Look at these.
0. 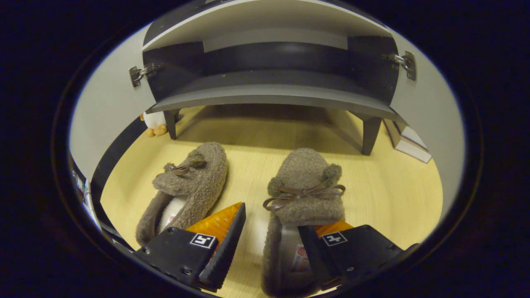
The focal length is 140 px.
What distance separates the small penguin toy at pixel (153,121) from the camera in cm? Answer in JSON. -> {"answer_cm": 30.3}
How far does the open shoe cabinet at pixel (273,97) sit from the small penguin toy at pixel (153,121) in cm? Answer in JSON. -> {"answer_cm": 39.8}
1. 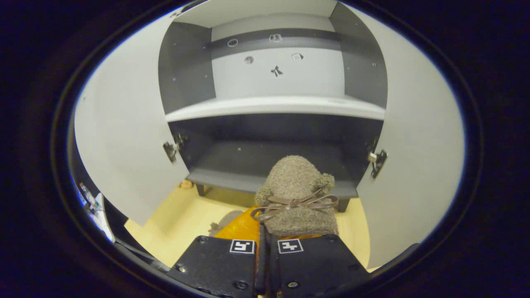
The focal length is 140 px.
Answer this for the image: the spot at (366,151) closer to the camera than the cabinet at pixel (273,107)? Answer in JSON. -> {"answer": false}
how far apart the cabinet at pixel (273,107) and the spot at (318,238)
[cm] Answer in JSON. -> {"answer_cm": 17.8}
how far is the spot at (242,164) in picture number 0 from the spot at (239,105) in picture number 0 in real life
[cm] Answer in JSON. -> {"answer_cm": 27.0}
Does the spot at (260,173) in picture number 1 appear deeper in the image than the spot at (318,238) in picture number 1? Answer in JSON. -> {"answer": true}
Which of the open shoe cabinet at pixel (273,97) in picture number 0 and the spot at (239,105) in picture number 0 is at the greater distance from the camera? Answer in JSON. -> {"answer": "spot at (239,105) in picture number 0"}
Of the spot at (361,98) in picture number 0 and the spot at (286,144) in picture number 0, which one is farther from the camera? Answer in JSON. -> {"answer": "spot at (286,144) in picture number 0"}
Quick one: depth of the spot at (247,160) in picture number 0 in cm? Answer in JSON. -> {"answer_cm": 23.5}
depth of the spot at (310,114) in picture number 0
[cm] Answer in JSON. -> {"answer_cm": 33.8}
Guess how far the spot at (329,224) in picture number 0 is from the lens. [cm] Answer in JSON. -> {"answer_cm": 8.7}
